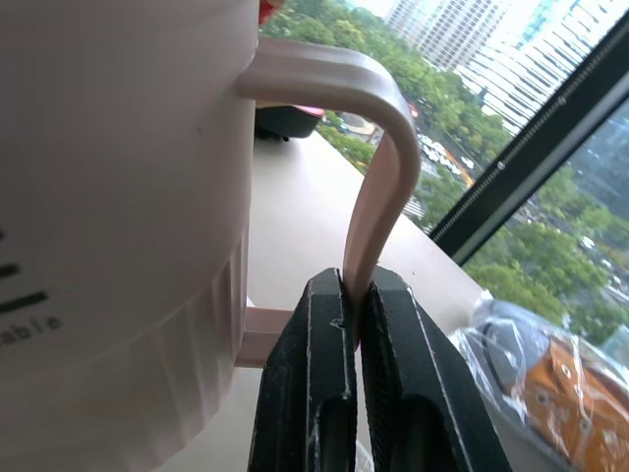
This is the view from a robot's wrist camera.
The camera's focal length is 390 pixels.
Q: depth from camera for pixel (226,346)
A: 9.7 cm.
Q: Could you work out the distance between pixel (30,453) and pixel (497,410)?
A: 28.8 cm.
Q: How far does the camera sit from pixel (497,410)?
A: 27.7 cm.
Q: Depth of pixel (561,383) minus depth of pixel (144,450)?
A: 18.3 cm.
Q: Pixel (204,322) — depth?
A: 8.4 cm.
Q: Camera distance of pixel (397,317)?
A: 7.2 cm.
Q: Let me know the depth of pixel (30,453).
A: 8.1 cm.
